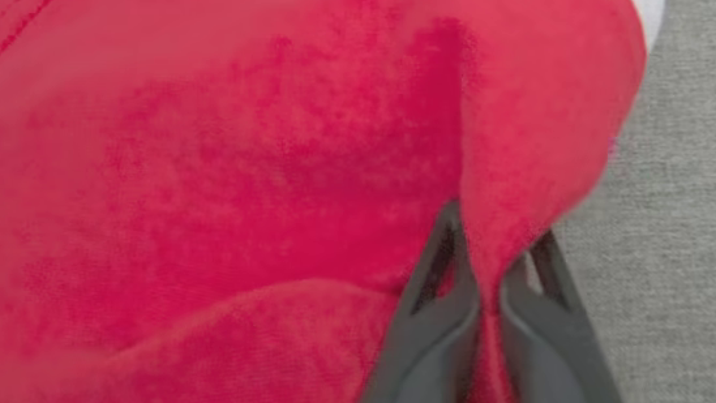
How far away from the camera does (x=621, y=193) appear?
141mm

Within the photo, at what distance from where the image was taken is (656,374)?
0.130 metres

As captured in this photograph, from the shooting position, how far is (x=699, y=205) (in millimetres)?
137

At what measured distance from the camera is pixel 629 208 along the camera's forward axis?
140 millimetres

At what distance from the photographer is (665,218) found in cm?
13.8
